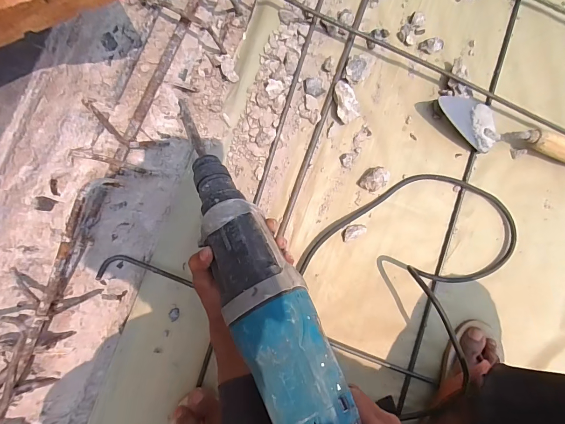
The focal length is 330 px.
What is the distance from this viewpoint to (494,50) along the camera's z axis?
0.482 metres

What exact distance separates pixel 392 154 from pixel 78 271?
0.458 meters

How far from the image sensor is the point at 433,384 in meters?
0.479

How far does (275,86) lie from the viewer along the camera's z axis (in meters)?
0.470

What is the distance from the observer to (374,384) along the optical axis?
0.492m

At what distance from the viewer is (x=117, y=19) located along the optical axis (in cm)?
41.3

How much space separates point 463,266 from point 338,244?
0.638 feet

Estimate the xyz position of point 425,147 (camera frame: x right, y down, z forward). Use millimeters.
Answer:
(221, -98, 491)

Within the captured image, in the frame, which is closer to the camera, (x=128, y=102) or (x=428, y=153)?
(x=128, y=102)

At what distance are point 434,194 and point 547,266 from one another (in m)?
0.209

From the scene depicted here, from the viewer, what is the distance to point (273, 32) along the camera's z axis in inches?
19.29

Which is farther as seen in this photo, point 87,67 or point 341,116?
point 341,116

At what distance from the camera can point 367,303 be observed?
0.493m

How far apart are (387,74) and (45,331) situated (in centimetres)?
56.3

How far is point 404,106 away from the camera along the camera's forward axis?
492mm

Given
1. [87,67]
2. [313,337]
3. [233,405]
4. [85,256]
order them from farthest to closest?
[85,256] → [87,67] → [233,405] → [313,337]

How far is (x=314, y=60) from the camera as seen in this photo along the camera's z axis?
499 millimetres

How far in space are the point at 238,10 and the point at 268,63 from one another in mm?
108

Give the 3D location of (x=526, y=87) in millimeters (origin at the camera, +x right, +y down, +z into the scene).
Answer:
(375, -190, 479)

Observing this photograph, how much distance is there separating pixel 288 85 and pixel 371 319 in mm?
368

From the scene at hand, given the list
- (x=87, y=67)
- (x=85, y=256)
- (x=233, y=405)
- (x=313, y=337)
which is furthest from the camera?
(x=85, y=256)

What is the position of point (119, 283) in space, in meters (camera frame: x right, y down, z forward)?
(-0.224, 0.100, 0.489)

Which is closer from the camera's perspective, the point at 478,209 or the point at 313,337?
the point at 313,337
